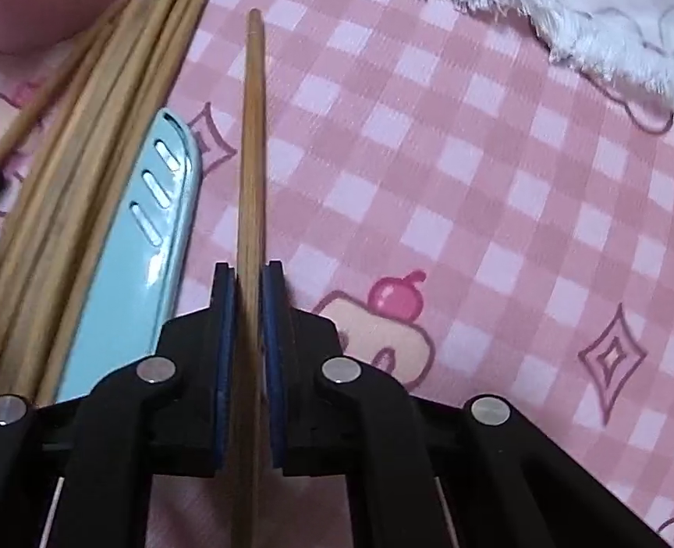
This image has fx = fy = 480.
- Is the spot at x=339, y=418 more remote from the camera than the spot at x=583, y=100? Return a boolean.
- false
- Estimate depth: the spot at x=182, y=76. No need to be exact.
- 14 cm
- What's the depth of the spot at x=145, y=169 in this frame? No need to be exact.
- 13 cm
- How much distance separates the camera from the spot at x=490, y=122? No need to be exact.
- 14 cm
- Please report the distance between the lens and the spot at x=655, y=127. No need to be exact.
- 14 cm
- Measure the straight-line distance from the spot at x=583, y=100 to the spot at x=339, y=418. No need to be exact.
- 13 cm
- Is distance camera to the spot at x=239, y=492 smaller than 20 cm? Return a boolean.
- true
